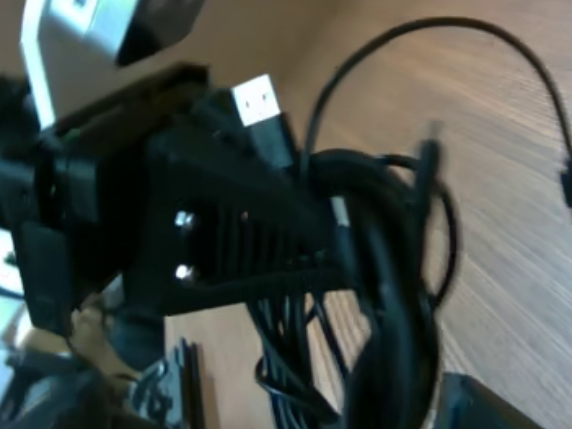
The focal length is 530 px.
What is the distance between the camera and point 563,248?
0.281 meters

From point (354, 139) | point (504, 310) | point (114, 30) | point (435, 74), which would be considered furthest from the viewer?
point (354, 139)

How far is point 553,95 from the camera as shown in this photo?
33.3cm

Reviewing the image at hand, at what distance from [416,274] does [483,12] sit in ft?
1.314

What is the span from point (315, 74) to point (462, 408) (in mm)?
671

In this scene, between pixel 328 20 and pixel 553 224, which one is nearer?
pixel 553 224

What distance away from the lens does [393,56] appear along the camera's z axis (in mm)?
558

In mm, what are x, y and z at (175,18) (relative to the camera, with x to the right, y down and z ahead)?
(-33, -58, 154)

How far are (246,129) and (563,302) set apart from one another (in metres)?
0.196

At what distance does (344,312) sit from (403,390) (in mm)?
271

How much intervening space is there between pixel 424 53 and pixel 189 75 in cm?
37.3

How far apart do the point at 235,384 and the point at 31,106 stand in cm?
35.3

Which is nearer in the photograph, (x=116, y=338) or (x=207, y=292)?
(x=207, y=292)

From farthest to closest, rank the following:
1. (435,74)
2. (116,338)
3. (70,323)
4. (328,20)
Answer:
(116,338), (328,20), (435,74), (70,323)

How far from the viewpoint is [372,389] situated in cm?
13.5

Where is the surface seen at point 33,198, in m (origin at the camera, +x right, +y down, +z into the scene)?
(-0.065, -0.004, 0.135)

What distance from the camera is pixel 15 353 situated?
0.383m

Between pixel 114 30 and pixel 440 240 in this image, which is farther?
pixel 440 240

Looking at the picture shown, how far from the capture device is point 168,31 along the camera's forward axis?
0.156 metres

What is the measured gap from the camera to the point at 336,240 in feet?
0.511

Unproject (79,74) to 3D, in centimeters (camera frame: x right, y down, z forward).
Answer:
(-6.0, -4.1, 15.2)

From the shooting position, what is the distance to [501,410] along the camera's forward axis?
0.077 meters

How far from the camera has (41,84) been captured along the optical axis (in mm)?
147
